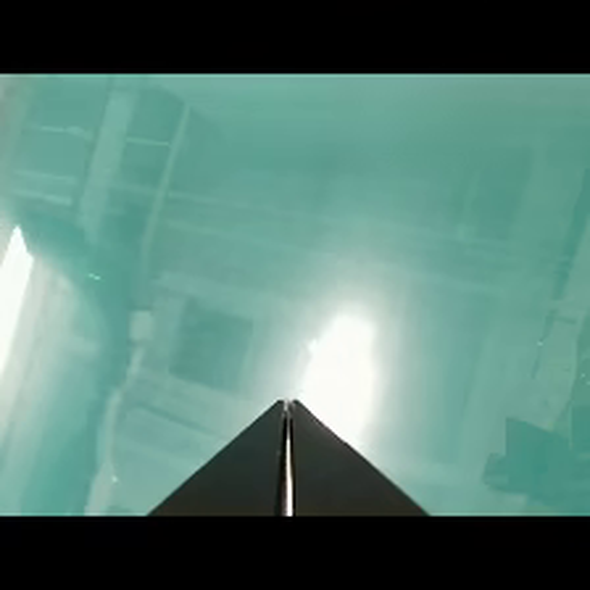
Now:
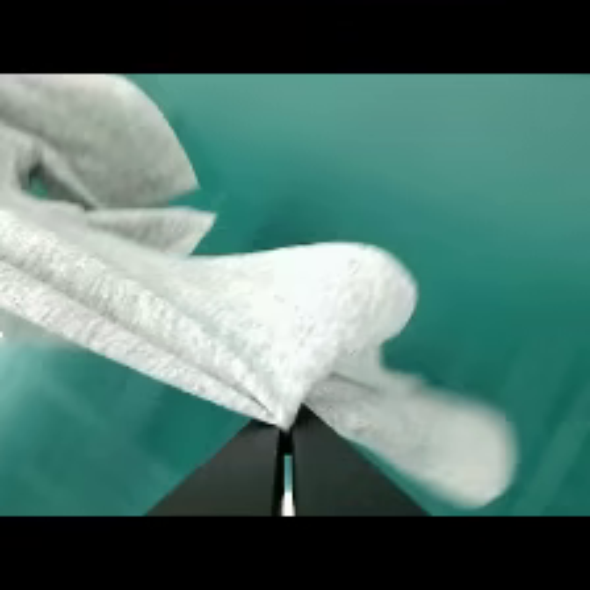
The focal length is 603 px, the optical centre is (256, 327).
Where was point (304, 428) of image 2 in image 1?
on the gripper
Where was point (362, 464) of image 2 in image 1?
on the gripper
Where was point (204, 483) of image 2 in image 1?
on the gripper
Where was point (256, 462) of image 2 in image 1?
on the gripper
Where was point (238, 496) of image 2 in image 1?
on the gripper
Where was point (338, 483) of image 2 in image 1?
on the gripper
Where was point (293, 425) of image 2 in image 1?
on the gripper
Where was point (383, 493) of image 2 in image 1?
on the gripper
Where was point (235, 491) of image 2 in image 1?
on the gripper
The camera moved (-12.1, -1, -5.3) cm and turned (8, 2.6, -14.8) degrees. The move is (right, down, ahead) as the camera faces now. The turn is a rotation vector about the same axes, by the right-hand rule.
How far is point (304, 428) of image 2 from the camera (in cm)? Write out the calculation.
Same point in image 1: it moves with the camera, so can't triangulate
Depth ≈ 14.5 cm
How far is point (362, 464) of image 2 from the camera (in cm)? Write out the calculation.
Same point in image 1: it moves with the camera, so can't triangulate
Depth ≈ 12.3 cm
